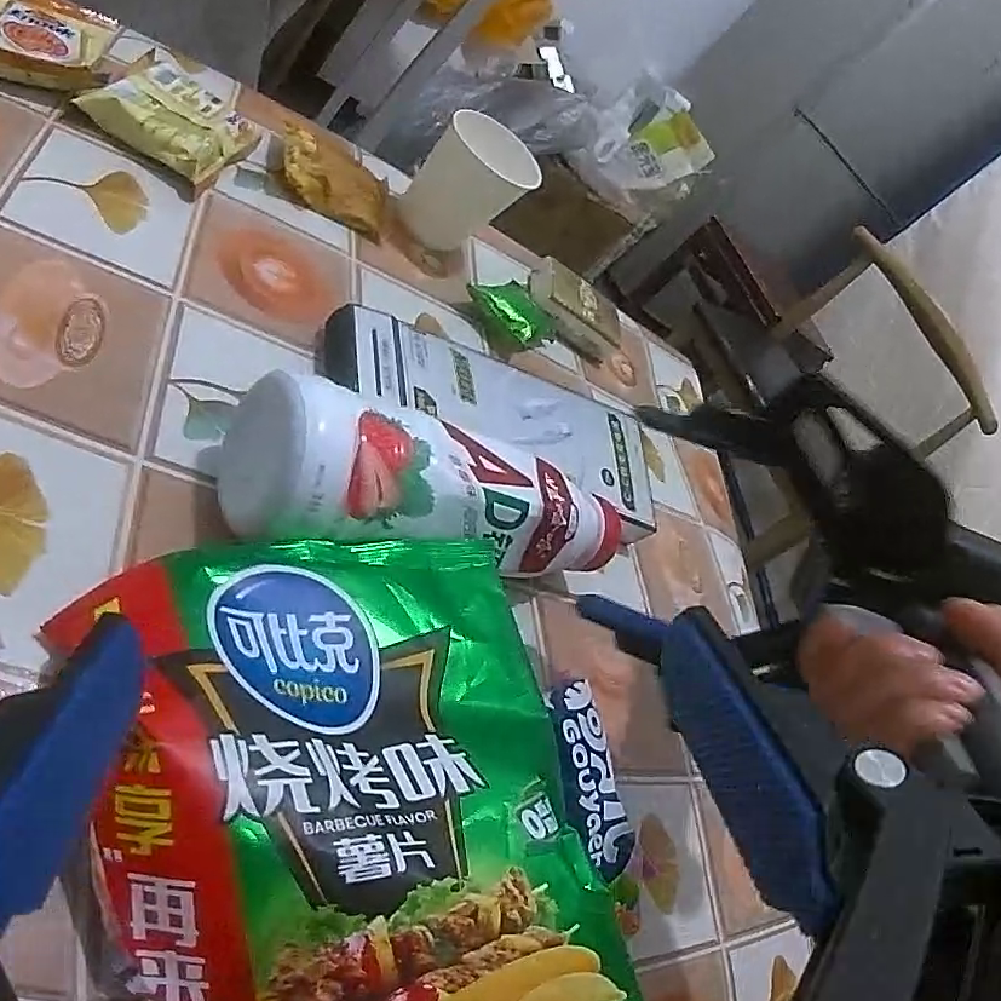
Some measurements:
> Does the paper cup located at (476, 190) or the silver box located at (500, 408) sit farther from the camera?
the paper cup
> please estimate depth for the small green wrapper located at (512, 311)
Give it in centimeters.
48.0cm
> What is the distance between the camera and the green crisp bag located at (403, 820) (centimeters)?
17.4cm
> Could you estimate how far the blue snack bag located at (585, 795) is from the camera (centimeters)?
24.5cm
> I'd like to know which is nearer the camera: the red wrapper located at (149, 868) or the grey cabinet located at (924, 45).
the red wrapper
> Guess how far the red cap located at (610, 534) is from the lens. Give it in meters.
0.358m
